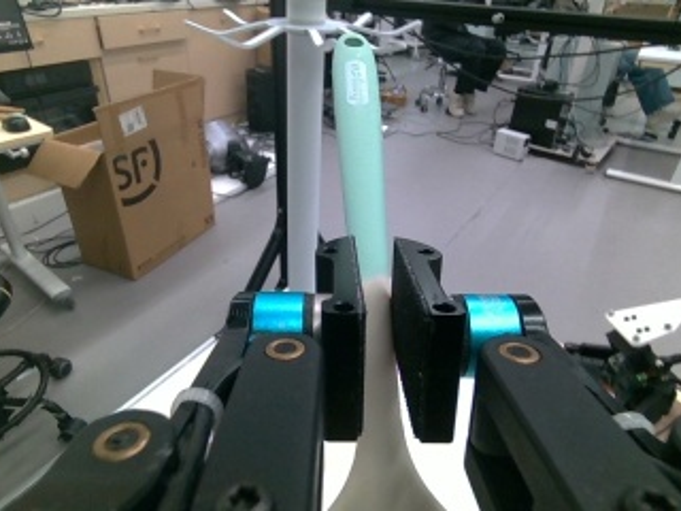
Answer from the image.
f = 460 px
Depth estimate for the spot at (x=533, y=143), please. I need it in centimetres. It's about 314.5 centimetres away.
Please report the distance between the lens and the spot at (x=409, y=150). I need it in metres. Its depth is about 3.164 metres.
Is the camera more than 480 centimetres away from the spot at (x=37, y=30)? No.
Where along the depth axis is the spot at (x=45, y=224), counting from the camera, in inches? 82.4 inches, roughly.
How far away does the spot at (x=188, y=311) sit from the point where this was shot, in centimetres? Depth: 163.8 centimetres.
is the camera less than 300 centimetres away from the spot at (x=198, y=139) Yes.
